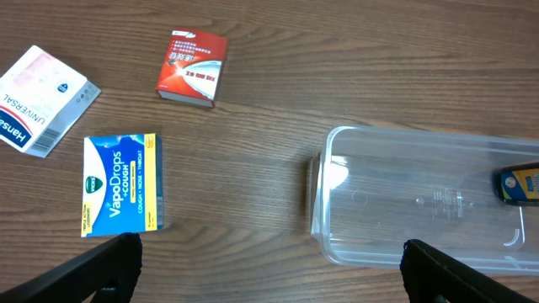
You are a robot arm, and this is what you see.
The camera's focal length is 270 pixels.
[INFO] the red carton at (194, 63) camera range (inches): 13.2
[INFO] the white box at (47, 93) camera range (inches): 12.2
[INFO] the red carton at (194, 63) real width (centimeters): 7.0
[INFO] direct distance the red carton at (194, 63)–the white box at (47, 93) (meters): 0.169
